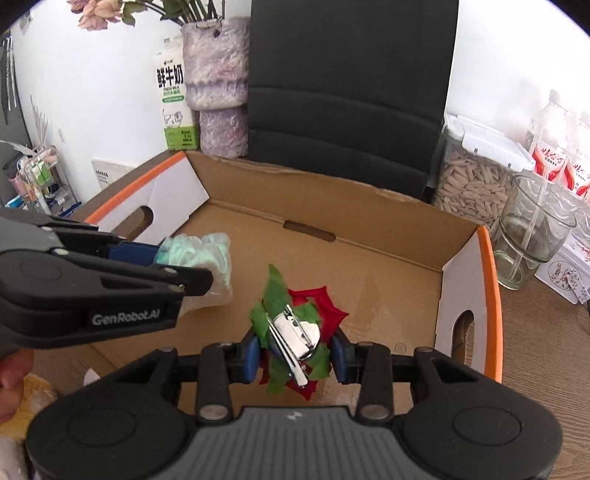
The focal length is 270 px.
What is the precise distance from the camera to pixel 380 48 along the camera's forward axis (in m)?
0.21

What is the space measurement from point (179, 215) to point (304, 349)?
0.24 m

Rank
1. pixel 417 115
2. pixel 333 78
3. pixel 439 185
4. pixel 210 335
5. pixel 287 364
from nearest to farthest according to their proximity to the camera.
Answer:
1. pixel 287 364
2. pixel 210 335
3. pixel 417 115
4. pixel 333 78
5. pixel 439 185

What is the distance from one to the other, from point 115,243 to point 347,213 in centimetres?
20.2

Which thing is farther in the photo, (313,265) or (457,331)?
(313,265)

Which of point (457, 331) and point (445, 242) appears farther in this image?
point (445, 242)

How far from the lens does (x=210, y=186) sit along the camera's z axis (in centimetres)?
31.0

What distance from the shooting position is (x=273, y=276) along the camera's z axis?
0.462 ft

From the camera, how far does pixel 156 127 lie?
0.60 meters

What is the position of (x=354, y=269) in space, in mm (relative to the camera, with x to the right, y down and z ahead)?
(55, 2, 256)

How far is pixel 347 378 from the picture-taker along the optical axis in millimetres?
97

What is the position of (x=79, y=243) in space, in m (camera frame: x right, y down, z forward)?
(-0.143, -0.015, 0.139)

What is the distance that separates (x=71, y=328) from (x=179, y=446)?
5.5 centimetres

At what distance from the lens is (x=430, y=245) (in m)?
0.24

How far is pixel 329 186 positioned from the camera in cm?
24.4

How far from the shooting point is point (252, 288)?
0.24 meters

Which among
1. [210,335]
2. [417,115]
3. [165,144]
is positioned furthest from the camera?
[165,144]

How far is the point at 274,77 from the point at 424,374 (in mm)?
356

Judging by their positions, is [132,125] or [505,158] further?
[132,125]

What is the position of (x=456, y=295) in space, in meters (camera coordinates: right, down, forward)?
(0.134, 0.024, 0.200)

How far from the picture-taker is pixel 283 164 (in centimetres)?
37.1

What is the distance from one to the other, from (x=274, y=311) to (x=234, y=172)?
200mm
